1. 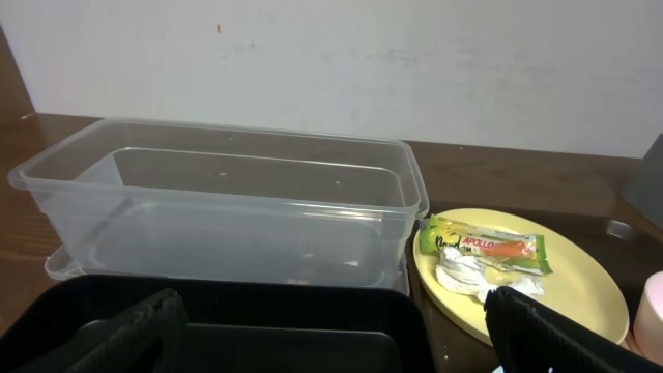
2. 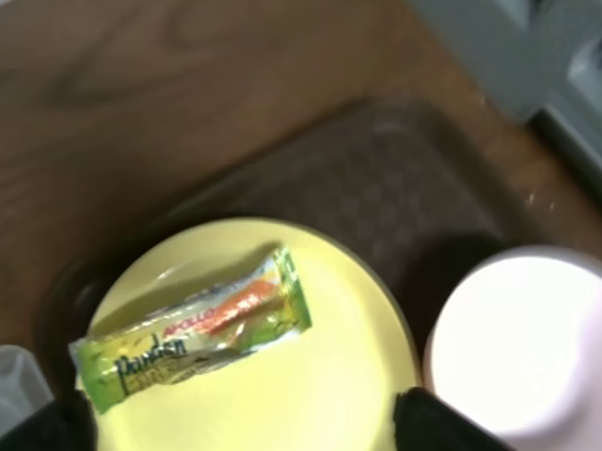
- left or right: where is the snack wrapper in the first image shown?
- Right.
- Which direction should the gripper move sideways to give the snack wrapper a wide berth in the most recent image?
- Right.
